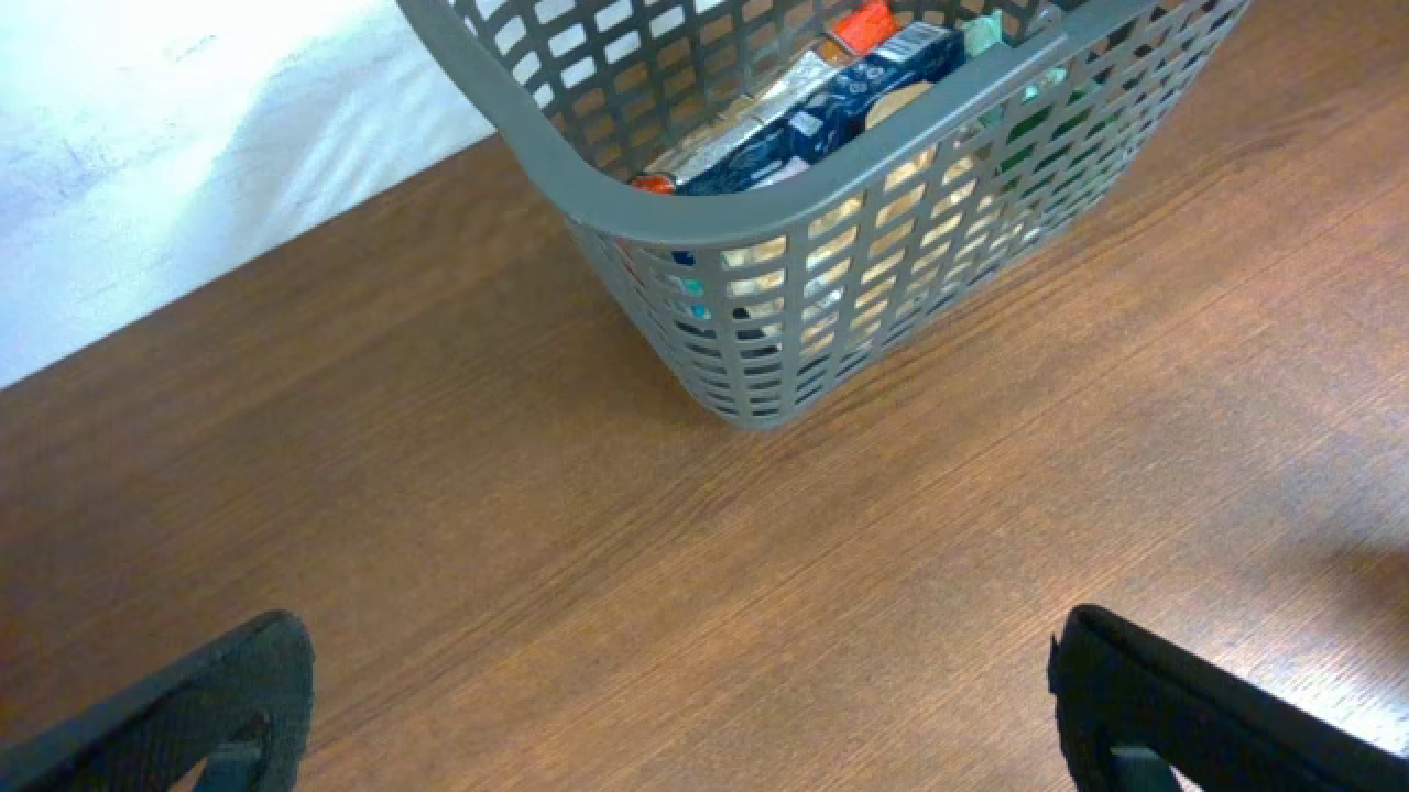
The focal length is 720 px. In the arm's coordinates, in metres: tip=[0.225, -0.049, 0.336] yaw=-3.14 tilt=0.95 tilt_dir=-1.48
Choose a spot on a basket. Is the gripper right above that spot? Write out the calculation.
Basket: at (789, 309)
Spot straight below the gripper: (776, 745)
Offset right in the picture ≈ 0.016 m
Offset up in the picture ≈ 0.165 m
Picture right, in the arm's axes = (cos(yaw), sin(yaw)) = (cos(-3.14), sin(-3.14)) = (-1.000, -0.002)
Picture up, in the arm's axes = (-sin(yaw), cos(yaw)) = (0.002, -1.000)
Move = offset right · picture right + offset up · picture up = 0.016 · (-1.000, -0.002) + 0.165 · (0.002, -1.000) = (-0.016, -0.165) m
Goal = tip + move = (0.225, -0.049) + (-0.016, -0.165) = (0.209, -0.214) m
Distance to move = √((-0.016)² + (-0.165)²) = 0.166 m
Lined up (within 0.02 m)? 0.166 ≥ 0.02, so no
